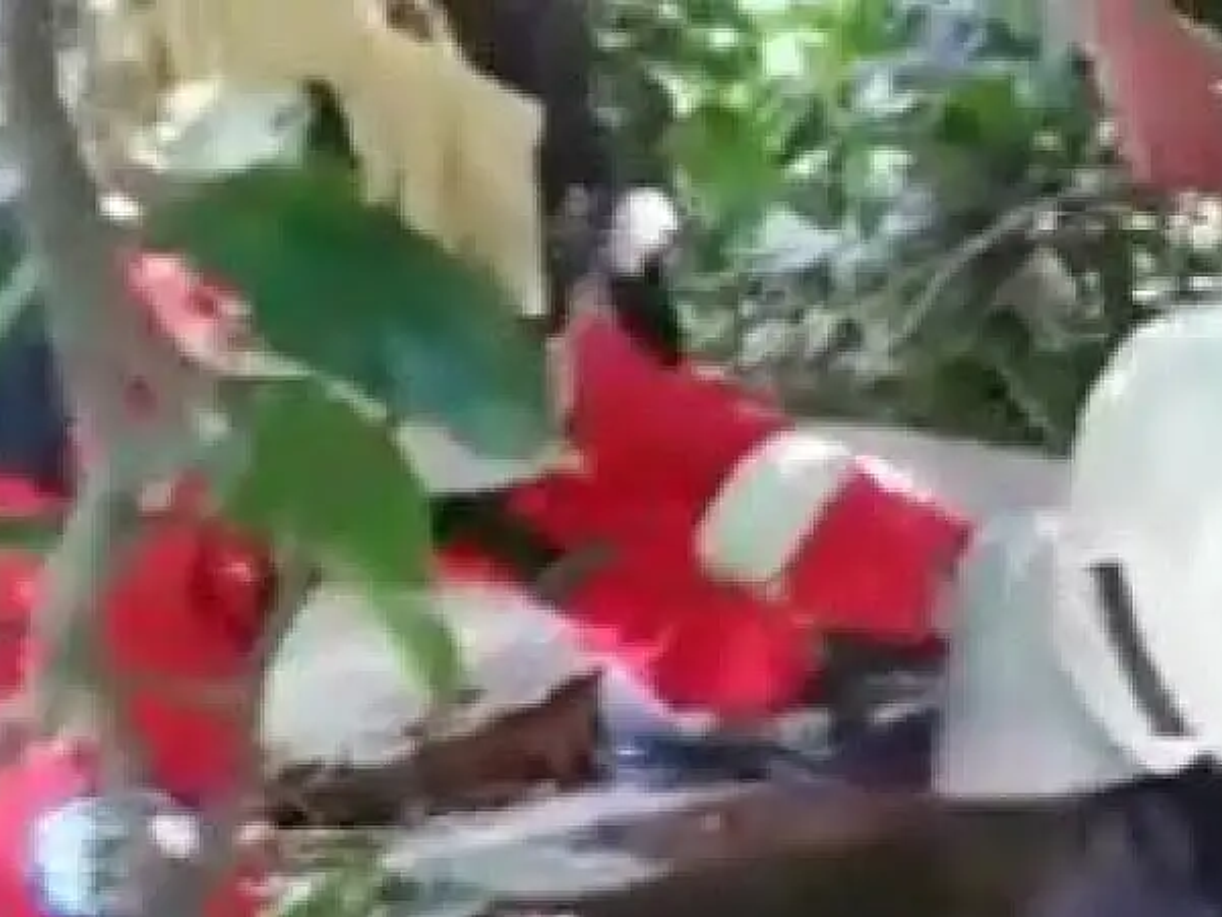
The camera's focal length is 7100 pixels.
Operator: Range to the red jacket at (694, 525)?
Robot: 401 cm
